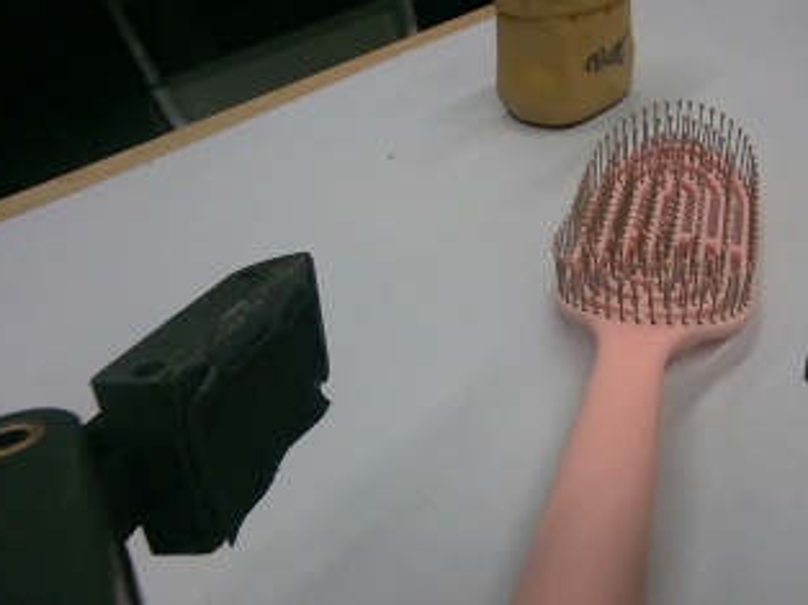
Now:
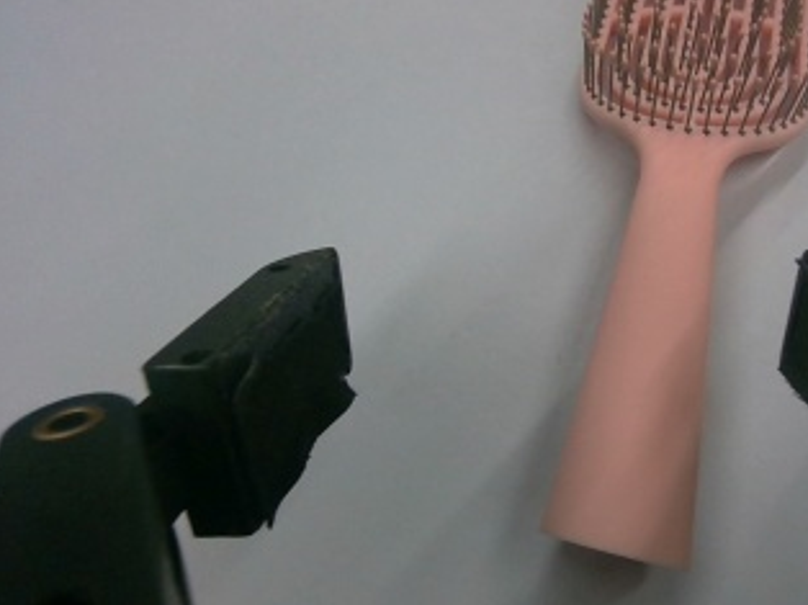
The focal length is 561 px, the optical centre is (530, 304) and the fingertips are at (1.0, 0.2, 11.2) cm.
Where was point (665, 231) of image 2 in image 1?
[615, 403]
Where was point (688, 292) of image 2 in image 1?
[634, 455]
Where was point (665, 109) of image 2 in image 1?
[619, 305]
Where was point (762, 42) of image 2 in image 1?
[707, 254]
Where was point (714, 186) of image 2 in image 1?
[661, 365]
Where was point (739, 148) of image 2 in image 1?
[684, 335]
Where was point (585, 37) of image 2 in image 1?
[556, 256]
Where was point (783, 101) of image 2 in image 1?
[727, 294]
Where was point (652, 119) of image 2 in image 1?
[608, 312]
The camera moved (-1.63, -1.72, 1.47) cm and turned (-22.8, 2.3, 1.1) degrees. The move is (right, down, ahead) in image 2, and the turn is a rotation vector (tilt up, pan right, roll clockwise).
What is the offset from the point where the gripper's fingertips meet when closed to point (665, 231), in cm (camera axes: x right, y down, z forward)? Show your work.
Match in image 1: (615, 403)
Lens distortion: small
Without the rotation = (615, 403) rotated by (22.8, -2.3, -1.1) degrees = (592, 175)
Parallax in x = 592 - 665 = -73 px
Pixels from centre = 592 - 530 = 62 px
Depth = (focal length · move right - pixels from centre · move ahead) / parallax = (561 · (-1.63) - 62 · 1.47) / (-73) = (-914.43 - 91.14) / (-73) = -1005.57 / (-73) = 13.8 cm
Right of the camera = (x - centre x) · depth / focal length = (665 - 530) · 13.8 / 561 = 3.3 cm
Down from the camera = (y - centre y) · depth / focal length = (231 - 304) · 13.8 / 561 = -1.8 cm
From the fingertips = (right, down, depth) - fingertips = (3.3, -1.8, 13.8) - (1.0, 0.2, 11.2) = (2.3, -2.0, 2.6) cm
Between the fingers? no
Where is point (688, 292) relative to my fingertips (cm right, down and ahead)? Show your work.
Match in image 1: (634, 455)
Lens distortion: small
Without the rotation = (634, 455) rotated by (22.8, -2.3, -1.1) degrees = (609, 226)
Parallax in x = 609 - 688 = -79 px
Pixels from centre = 609 - 530 = 79 px
Depth = (focal length · move right - pixels from centre · move ahead) / parallax = (561 · (-1.63) - 79 · 1.47) / (-79) = (-914.43 - 116.13) / (-79) = -1030.56 / (-79) = 13.0 cm
Right of the camera = (x - centre x) · depth / focal length = (688 - 530) · 13.0 / 561 = 3.7 cm
Down from the camera = (y - centre y) · depth / focal length = (292 - 304) · 13.0 / 561 = -0.3 cm
From the fingertips = (right, down, depth) - fingertips = (3.7, -0.3, 13.0) - (1.0, 0.2, 11.2) = (2.7, -0.5, 1.8) cm
Between the fingers? no
